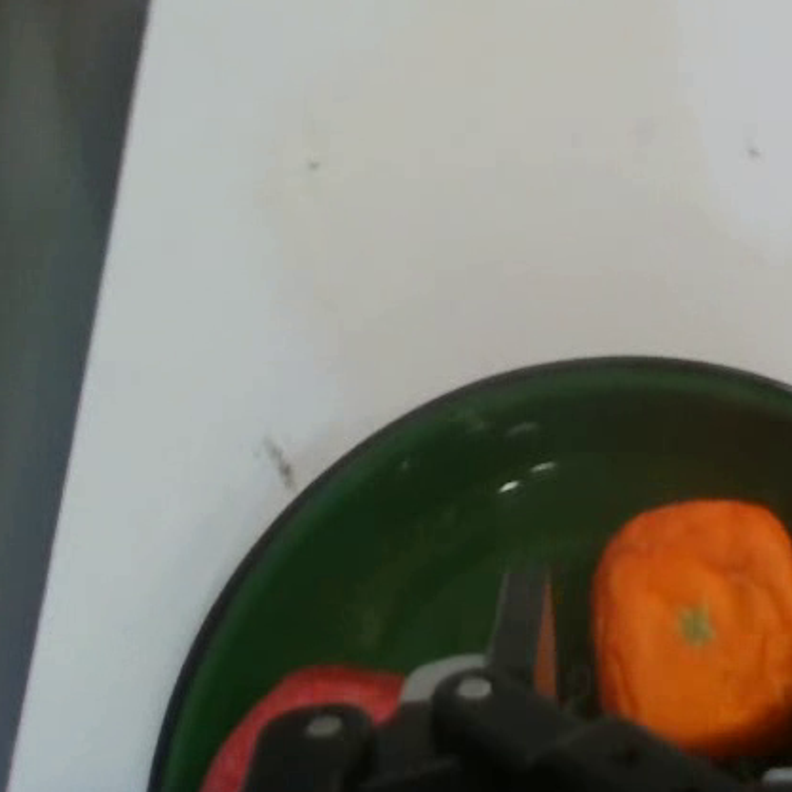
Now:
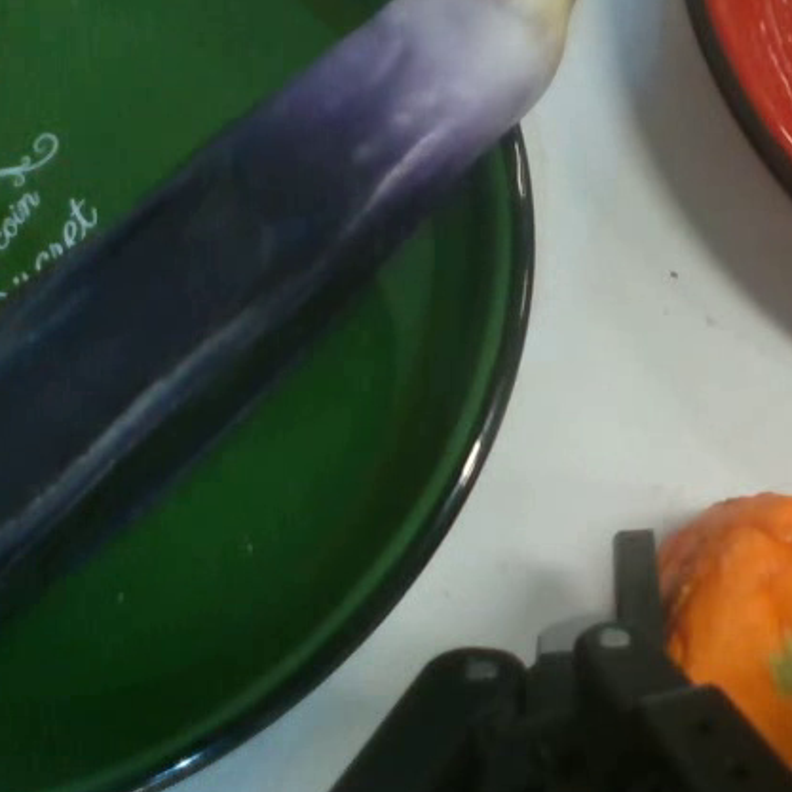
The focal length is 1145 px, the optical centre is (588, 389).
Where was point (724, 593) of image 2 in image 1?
moved
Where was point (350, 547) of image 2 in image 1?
out of view
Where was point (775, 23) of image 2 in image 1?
out of view
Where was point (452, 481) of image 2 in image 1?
out of view
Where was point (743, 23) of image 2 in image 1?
out of view
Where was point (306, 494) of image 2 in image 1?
out of view
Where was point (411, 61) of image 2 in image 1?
out of view
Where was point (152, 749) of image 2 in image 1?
out of view
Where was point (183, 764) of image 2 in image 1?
out of view
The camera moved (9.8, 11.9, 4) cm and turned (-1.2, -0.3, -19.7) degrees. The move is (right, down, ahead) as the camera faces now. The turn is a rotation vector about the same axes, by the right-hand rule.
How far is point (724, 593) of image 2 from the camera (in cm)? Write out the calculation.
In image 1: it moved, so can't triangulate
Depth by eye ≈ 16.9 cm
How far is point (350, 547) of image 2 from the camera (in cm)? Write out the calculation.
In image 1: out of view, so can't triangulate
Depth by eye ≈ 22.6 cm
